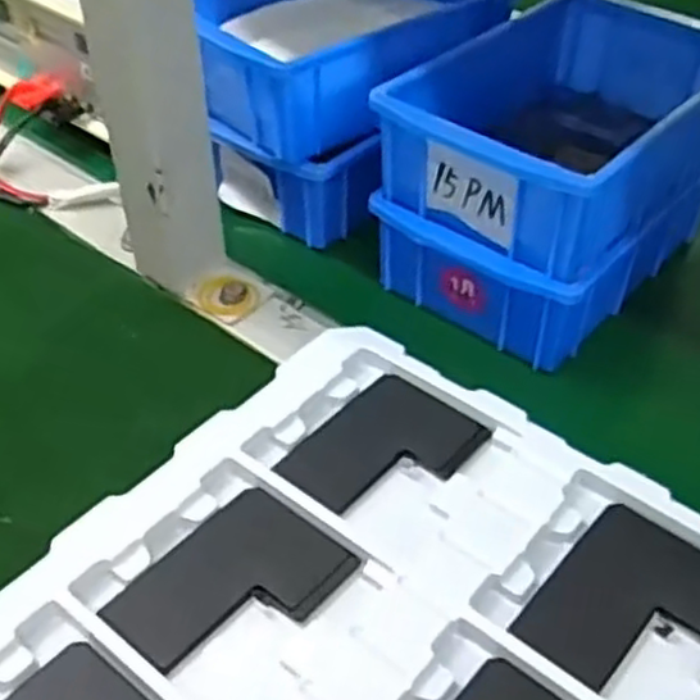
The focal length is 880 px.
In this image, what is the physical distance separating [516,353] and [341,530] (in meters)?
0.16

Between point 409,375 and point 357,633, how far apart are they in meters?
0.16

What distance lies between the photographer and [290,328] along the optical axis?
51.3cm

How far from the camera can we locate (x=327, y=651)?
342mm

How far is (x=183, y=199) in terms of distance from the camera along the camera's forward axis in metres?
0.49

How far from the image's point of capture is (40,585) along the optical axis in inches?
14.18

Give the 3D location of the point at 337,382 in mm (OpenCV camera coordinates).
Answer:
(-6, 17, 458)

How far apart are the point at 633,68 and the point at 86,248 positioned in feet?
1.21

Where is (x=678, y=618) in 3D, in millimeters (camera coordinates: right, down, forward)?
(136, 111, 361)

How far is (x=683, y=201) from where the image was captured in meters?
0.52

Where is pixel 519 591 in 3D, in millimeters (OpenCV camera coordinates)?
(71, 102, 367)

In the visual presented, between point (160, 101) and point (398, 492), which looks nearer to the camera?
point (398, 492)

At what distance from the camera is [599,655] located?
0.35 meters

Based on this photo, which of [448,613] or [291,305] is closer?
[448,613]

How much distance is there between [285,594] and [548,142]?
13.09 inches

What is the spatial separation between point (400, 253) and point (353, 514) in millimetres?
174

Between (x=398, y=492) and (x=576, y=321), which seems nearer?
(x=398, y=492)

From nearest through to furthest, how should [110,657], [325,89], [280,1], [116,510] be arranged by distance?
[110,657] → [116,510] → [325,89] → [280,1]

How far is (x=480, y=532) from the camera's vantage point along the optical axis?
38.3 centimetres

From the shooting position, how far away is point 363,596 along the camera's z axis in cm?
36.1

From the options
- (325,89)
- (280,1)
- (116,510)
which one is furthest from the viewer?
(280,1)

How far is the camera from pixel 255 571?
37.5 centimetres

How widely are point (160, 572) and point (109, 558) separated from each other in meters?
0.02
